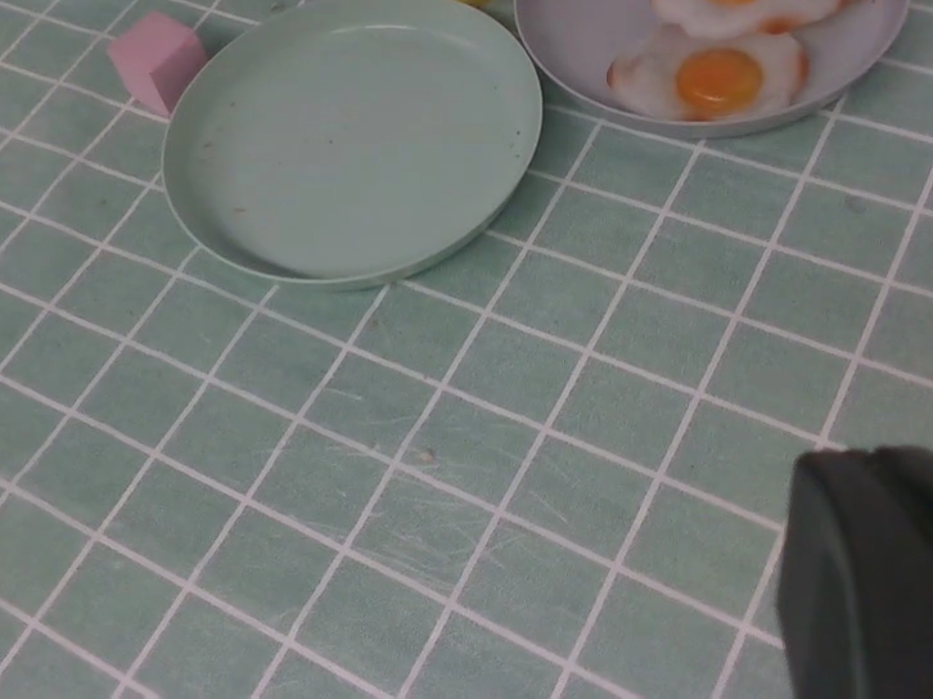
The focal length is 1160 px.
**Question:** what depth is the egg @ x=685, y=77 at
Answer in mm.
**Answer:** Its depth is about 565 mm.

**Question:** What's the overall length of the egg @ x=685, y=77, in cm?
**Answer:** Roughly 9.2 cm at its longest.

